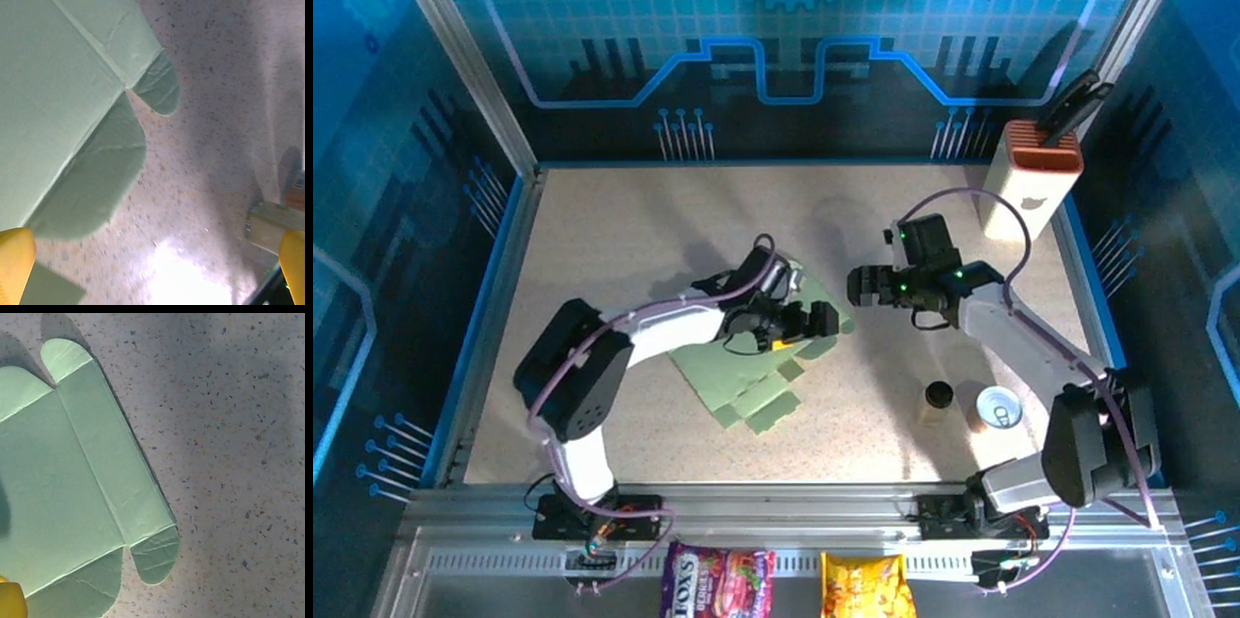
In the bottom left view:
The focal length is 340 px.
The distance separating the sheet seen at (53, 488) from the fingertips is 7.6 inches.
